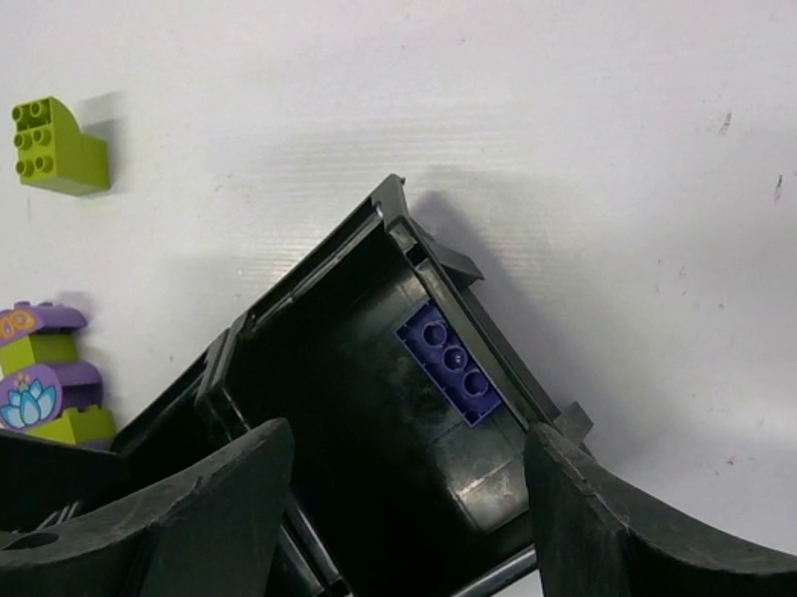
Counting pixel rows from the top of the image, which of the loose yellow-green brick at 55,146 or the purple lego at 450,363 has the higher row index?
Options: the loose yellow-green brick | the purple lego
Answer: the purple lego
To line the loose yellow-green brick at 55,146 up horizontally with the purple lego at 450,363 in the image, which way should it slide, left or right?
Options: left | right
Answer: right
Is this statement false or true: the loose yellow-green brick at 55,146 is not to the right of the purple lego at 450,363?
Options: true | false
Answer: true
